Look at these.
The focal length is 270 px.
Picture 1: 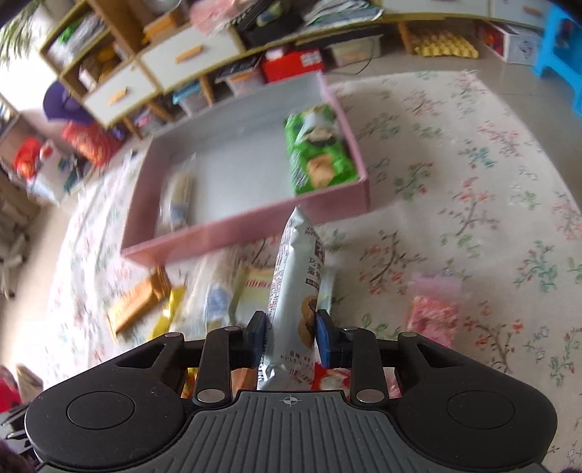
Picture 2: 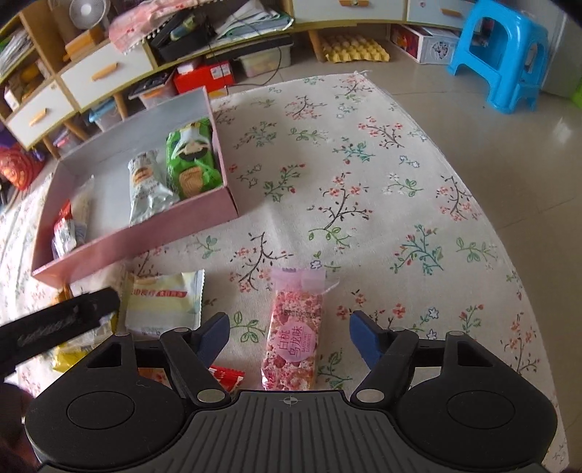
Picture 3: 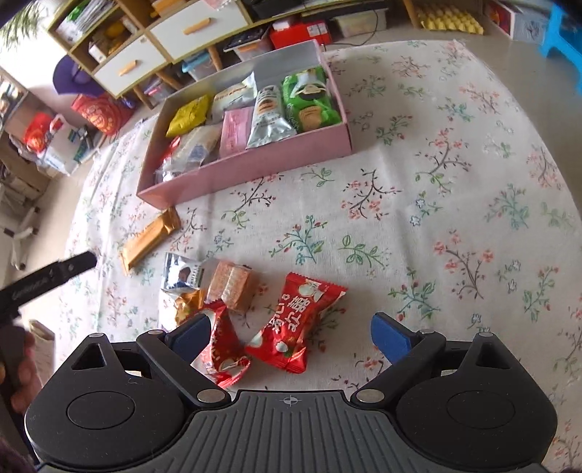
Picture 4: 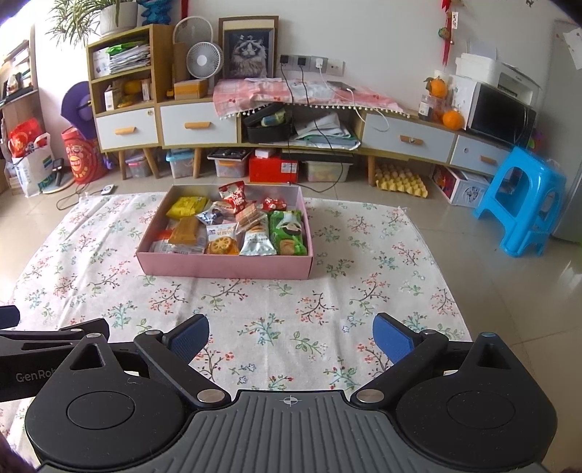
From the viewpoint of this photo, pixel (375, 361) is 27.8 centimetres away.
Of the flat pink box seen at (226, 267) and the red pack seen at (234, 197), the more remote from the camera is the red pack.
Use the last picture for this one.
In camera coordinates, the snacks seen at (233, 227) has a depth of 37.3 centimetres.
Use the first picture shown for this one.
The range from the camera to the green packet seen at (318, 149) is 21.1 centimetres.
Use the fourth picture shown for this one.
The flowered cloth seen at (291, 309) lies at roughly 32.7 centimetres from the camera.
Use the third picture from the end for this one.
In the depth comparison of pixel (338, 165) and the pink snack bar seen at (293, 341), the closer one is the pink snack bar seen at (293, 341).
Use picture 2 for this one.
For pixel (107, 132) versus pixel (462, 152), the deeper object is pixel (462, 152).
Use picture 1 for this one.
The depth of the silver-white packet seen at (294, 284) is 12.2 centimetres.
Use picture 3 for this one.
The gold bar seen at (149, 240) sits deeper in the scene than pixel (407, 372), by 21.4 centimetres.
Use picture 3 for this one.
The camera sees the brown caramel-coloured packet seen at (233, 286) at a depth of 21.5 centimetres.
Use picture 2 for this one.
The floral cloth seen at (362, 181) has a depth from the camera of 23.7 centimetres.
